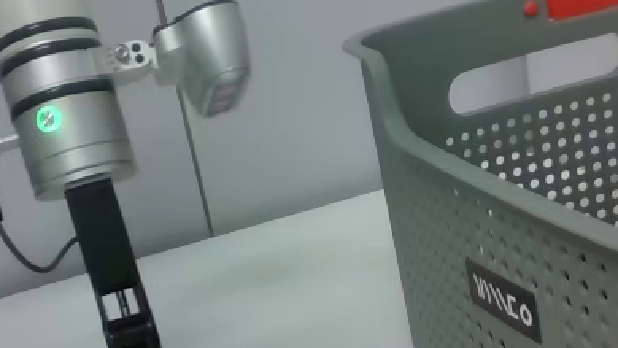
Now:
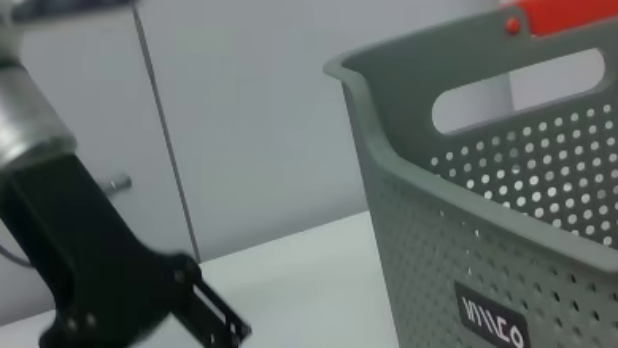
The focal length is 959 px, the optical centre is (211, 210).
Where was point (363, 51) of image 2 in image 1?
[382, 30]
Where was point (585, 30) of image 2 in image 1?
[603, 15]
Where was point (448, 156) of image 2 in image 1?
[464, 136]
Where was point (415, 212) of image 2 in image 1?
[429, 190]
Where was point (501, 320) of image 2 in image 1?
[511, 297]
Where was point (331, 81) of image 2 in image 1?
[349, 58]
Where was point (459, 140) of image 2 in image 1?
[475, 121]
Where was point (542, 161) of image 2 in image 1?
[557, 144]
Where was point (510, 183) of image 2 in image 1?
[524, 165]
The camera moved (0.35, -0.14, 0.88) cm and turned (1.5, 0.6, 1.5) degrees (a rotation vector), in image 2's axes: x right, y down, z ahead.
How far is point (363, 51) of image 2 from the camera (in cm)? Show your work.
Same point in image 1: (382, 30)
Lens distortion: small
Corrected for the turn = (382, 30) rotated by (-1.5, -0.6, -1.5) degrees = (366, 52)
Shift in x = 366 - 363 = 3 px, too small to triangulate
Estimated depth ≈ 52.7 cm
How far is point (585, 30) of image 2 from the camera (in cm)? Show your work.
Same point in image 1: (603, 15)
Lens distortion: small
Corrected for the turn = (603, 15) rotated by (-1.5, -0.6, -1.5) degrees = (585, 32)
Shift in y = 32 - 30 = 2 px, too small to triangulate
Estimated depth ≈ 56.3 cm
